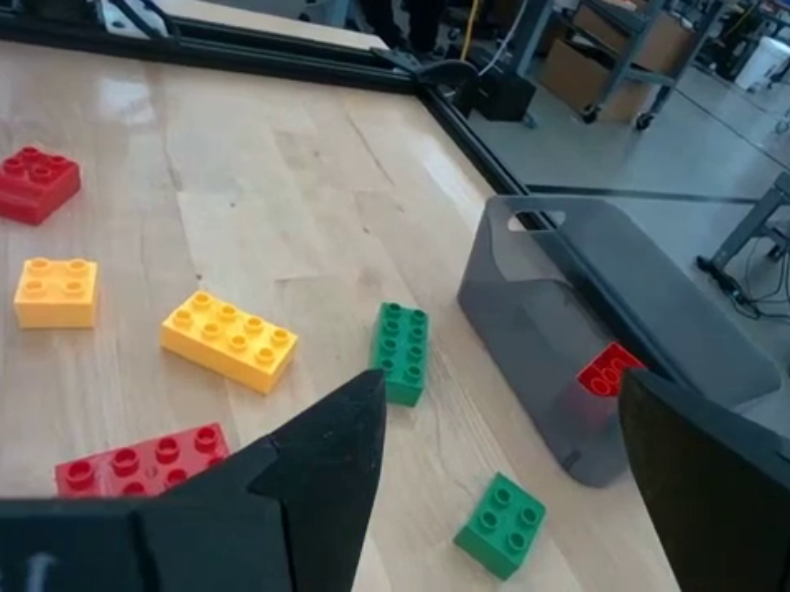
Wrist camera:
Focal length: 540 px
In a mirror-image copy of this picture, where would the yellow brick at (213,334) be relative to the green studded plastic brick at (496,536): left or right?
Right.
Looking from the camera, where would a wedge on the red block at (152,466) stop it from drifting sideways into the green studded plastic brick at (496,536), left or right?
Right.
Turn the image upside down: which of the yellow brick at (213,334) or the red block at (152,466) would now appear lower?
The yellow brick.
In a NumPy image array indexed as img[row, col] with row 0 at the top, is the row index of the yellow brick at (213,334) larger than that of the green studded plastic brick at (496,536)?
No.
